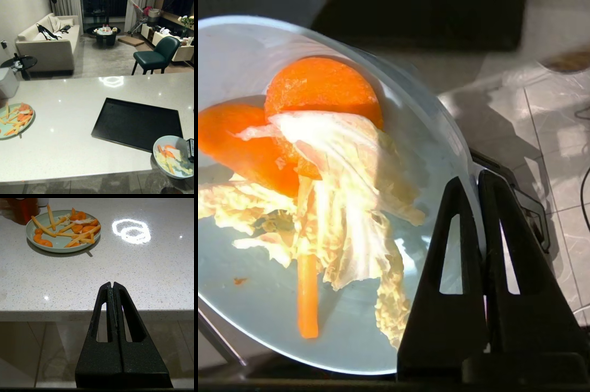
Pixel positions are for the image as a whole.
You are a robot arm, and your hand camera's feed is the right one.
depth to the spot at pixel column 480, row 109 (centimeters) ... 99.9
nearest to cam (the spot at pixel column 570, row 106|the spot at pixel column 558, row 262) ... spot at pixel column 570, row 106
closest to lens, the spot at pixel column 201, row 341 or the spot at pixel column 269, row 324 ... spot at pixel column 269, row 324
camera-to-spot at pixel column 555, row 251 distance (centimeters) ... 115.0
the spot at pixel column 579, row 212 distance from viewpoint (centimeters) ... 106.6
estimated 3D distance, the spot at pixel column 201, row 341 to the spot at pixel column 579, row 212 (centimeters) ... 117.3
